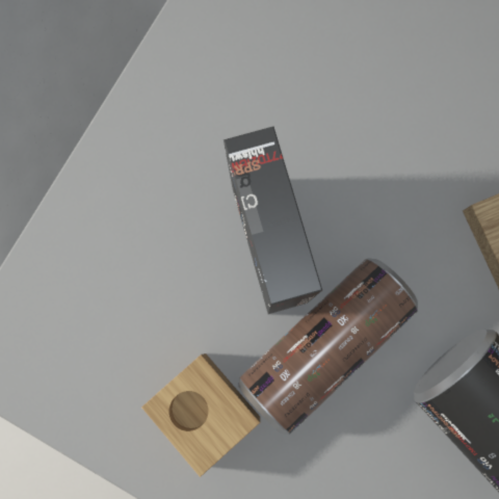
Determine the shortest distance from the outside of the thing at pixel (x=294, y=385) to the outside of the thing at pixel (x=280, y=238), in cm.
0.5 cm

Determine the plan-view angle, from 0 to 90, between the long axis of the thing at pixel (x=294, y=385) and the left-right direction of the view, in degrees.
43 degrees

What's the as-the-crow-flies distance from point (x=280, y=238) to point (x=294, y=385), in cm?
11.7 cm

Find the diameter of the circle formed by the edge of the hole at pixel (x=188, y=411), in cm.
2.7 cm

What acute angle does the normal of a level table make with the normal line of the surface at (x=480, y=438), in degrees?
43 degrees

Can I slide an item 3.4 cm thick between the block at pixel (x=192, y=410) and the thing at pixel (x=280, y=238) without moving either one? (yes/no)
yes

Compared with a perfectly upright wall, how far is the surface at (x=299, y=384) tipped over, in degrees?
81 degrees

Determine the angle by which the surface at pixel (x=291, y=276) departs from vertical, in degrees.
90 degrees

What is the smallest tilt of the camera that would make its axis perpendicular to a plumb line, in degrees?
82 degrees

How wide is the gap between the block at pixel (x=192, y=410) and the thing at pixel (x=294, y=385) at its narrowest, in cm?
0.4 cm

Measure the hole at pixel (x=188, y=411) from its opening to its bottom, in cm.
1.7 cm

